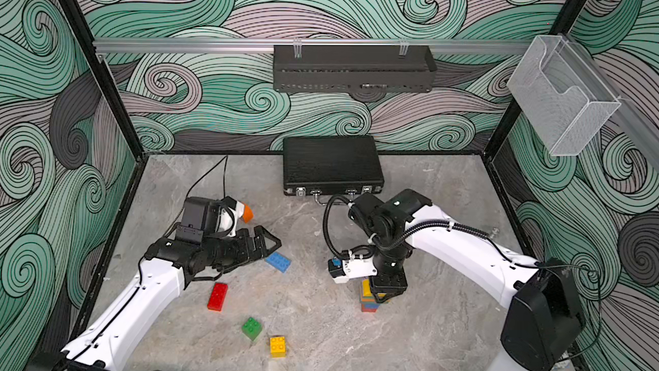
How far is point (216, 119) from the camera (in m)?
1.19
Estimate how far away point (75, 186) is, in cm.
93.7
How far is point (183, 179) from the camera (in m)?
1.18
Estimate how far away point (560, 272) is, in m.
0.46
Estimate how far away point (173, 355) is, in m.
0.83
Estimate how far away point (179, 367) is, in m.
0.82
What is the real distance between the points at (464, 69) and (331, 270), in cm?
70.7
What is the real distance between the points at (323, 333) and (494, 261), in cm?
48.9
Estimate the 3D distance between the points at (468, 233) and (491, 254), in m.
0.05
